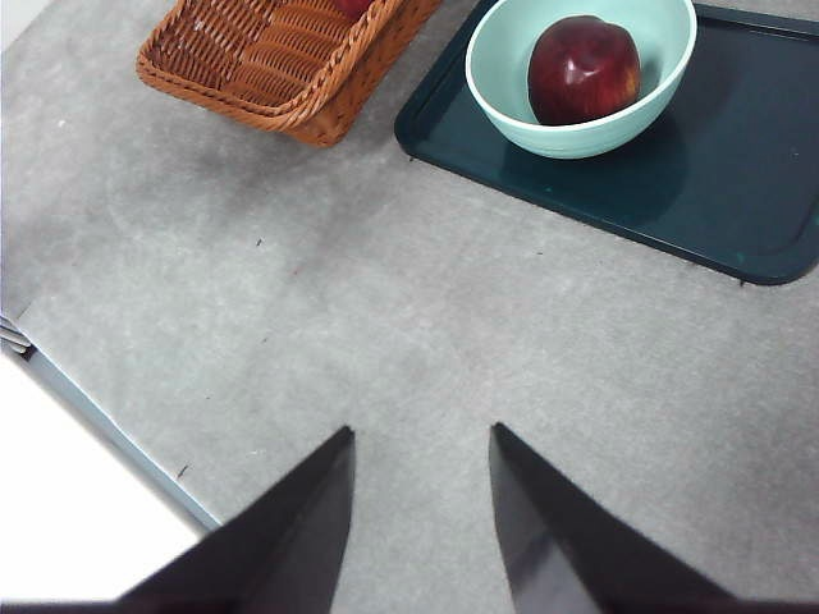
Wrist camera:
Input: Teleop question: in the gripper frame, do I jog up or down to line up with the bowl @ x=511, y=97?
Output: Up.
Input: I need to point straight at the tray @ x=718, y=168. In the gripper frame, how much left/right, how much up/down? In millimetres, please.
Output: Right: 162 mm / up: 28 mm.
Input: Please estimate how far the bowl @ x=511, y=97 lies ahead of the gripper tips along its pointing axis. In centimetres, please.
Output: ~27.5 cm.
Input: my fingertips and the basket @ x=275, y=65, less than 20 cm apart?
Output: No.
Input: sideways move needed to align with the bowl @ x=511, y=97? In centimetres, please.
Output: Right: 5.6 cm.
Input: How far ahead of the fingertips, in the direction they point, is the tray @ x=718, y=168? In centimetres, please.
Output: ~21.7 cm.
